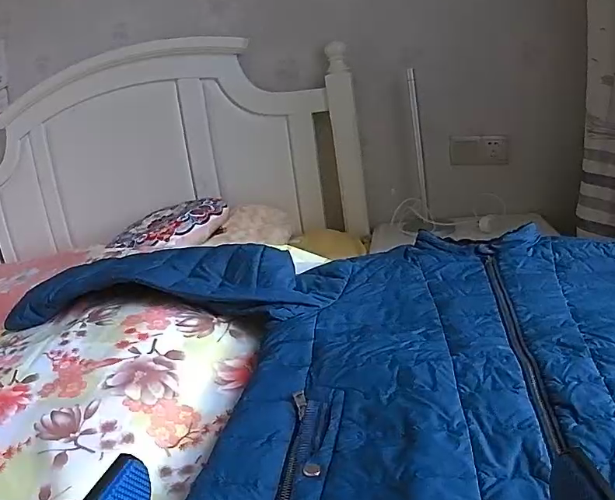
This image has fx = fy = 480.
Looking at this photo, what's the depth of the point at <599, 464>? Report lengths in cm.
25 cm
Distance from camera: which is greater, the point at <389, 176> or the blue jacket at <466, 417>? (Use "None" if it's out of view.)
the point at <389, 176>
Locate a headboard with one point. (Use "None" if it's out of view.)
<162, 137>
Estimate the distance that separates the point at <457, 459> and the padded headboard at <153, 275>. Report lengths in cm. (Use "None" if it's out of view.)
None
Compute the depth of the point at <411, 33> in camera coordinates. Report lengths in cm.
127 cm
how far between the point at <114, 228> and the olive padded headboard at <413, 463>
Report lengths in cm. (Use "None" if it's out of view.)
None
